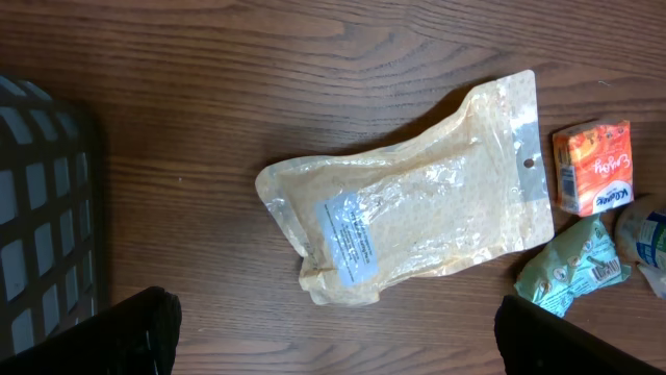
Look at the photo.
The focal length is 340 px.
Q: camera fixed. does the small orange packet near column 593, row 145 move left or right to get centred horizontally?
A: left
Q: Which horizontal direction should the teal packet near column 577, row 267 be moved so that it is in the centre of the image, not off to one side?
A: left
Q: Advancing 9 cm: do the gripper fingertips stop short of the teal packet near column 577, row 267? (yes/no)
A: yes
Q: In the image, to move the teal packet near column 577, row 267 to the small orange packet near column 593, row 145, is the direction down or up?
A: up
